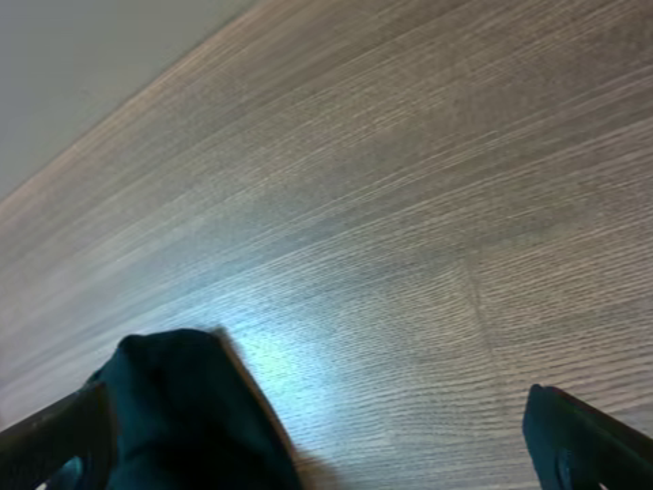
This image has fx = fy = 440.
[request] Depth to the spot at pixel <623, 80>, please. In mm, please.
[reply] About 244mm.
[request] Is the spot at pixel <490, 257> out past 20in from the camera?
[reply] No
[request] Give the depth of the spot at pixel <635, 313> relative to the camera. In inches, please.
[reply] 8.9in.
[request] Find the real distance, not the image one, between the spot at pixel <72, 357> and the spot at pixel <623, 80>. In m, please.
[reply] About 0.519m.
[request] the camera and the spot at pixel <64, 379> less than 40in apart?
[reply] Yes
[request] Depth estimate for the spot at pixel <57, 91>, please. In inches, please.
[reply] Roughly 17.2in.
